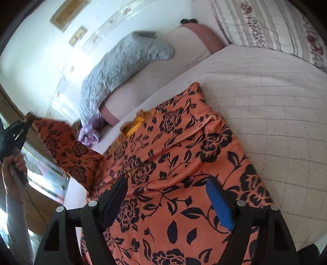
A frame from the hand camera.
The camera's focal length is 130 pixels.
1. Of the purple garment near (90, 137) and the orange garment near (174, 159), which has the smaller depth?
The orange garment
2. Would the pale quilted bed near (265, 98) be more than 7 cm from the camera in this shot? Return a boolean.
True
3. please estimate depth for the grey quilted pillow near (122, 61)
45.3 cm
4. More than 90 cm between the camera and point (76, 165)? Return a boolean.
False
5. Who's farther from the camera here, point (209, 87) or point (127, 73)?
Point (127, 73)
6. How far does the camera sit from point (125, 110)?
64.4 cm
